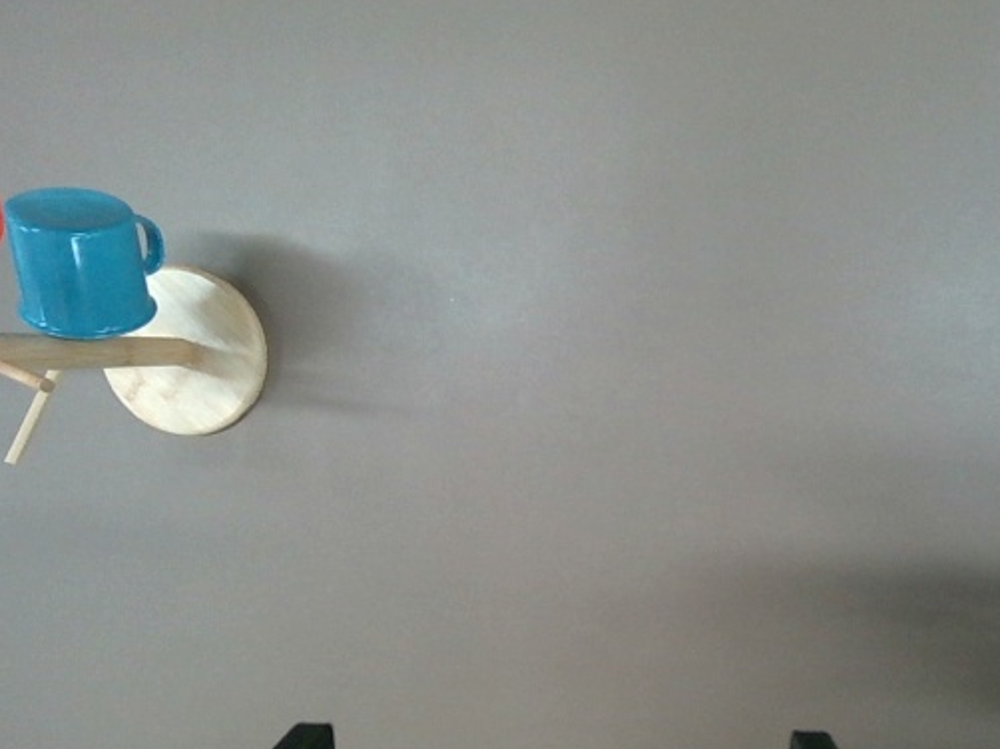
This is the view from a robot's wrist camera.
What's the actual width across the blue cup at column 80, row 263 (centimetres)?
8.6 centimetres
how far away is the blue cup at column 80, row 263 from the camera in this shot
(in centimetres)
45.3 centimetres
